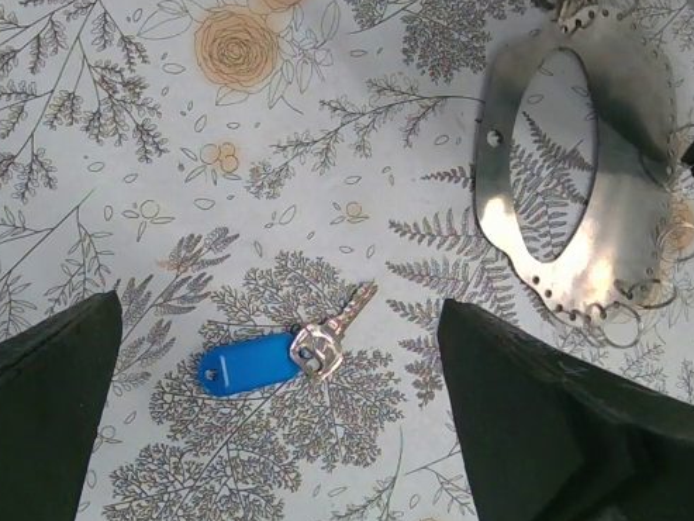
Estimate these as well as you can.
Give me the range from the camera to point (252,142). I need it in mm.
Maybe 275mm.
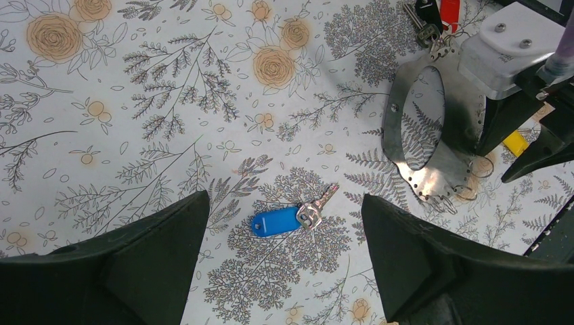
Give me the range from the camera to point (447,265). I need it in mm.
Maybe 71mm.
